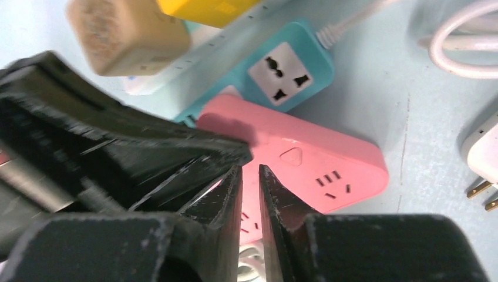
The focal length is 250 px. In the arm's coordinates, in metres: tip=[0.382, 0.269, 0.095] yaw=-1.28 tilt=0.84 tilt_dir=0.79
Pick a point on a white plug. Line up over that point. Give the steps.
White plug: pixel (480, 148)
Going straight down, the gripper lands at: (268, 161)
Offset right in the picture ≈ 0.120 m
Offset up in the picture ≈ 0.013 m
Picture right, in the arm's axes = (cos(yaw), sin(yaw)) = (cos(-1.28), sin(-1.28)) = (0.287, -0.958)
Picture up, in the arm's axes = (-sin(yaw), cos(yaw)) = (0.958, 0.287)
Move = offset right × picture right + offset up × picture up = 0.120 × (0.287, -0.958) + 0.013 × (0.958, 0.287) = (0.047, -0.111) m
New position = tip + move = (0.382, 0.269) + (0.047, -0.111) = (0.429, 0.158) m
Length of the move = √(0.047² + (-0.111)²) = 0.121 m
Already lined up (within 0.02 m)? 0.121 ≥ 0.02, so no
